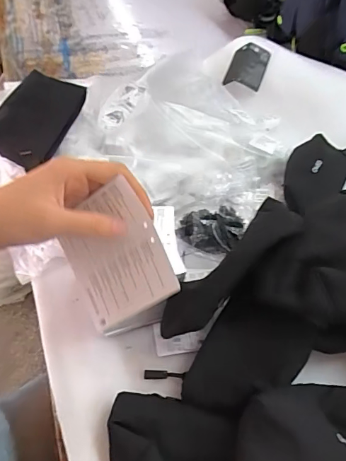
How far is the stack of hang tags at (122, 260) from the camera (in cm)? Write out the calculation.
Edges: (95, 191), (147, 312)
Physical size ≈ 10.6 cm
Size in the image = sqrt((147 - 95)^2 + (312 - 191)^2) = 132 px
Focal length ≈ 420 px
Distance = focal length * physical size / size in the image = 420 * 10.6 / 132 = 33.7 cm
